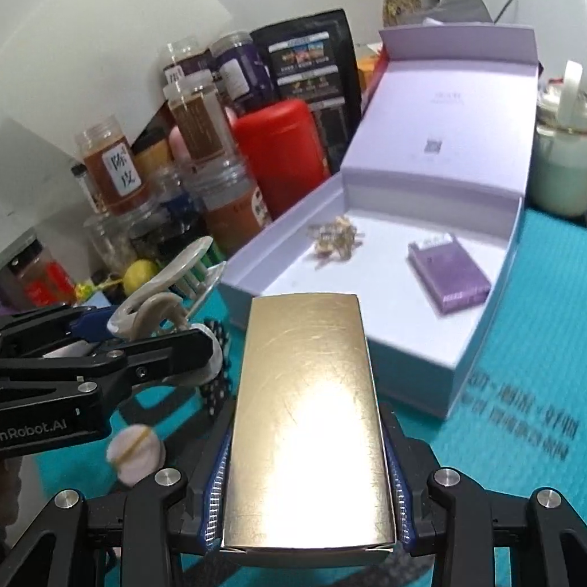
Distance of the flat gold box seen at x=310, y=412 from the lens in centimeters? Looks like 10.2 cm.
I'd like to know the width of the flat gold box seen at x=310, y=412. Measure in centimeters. Something like 4.4 cm.
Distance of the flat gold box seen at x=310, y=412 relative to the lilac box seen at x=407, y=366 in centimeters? Estimated: 12.4 cm.
